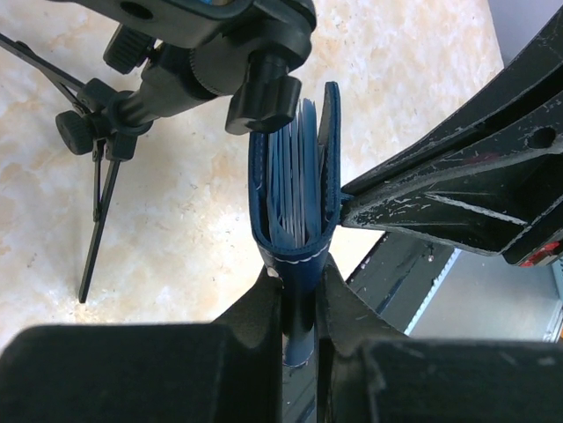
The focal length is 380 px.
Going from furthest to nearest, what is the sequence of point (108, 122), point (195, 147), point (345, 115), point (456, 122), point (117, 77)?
point (345, 115) → point (195, 147) → point (117, 77) → point (108, 122) → point (456, 122)

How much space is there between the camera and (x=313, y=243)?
0.09 metres

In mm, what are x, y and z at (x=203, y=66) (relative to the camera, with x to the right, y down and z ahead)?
(-22, -41, 109)

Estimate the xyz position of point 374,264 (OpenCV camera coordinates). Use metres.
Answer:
(0.106, 0.060, 0.428)

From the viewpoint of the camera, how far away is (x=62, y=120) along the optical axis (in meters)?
0.19

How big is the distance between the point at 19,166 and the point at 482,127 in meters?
0.25

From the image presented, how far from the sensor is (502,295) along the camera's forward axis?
2.080 feet

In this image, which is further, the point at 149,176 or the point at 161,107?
the point at 149,176

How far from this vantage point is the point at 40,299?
238 mm

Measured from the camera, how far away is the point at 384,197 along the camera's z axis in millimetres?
153

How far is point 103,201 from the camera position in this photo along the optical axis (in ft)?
0.76

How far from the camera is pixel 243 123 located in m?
0.09

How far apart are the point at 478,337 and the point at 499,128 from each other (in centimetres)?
57.3

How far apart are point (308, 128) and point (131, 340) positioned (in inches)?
3.47

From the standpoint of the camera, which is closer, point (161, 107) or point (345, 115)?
point (161, 107)

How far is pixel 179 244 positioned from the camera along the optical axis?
290 millimetres

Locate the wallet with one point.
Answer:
[331,150]

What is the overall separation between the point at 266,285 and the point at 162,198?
0.20 metres
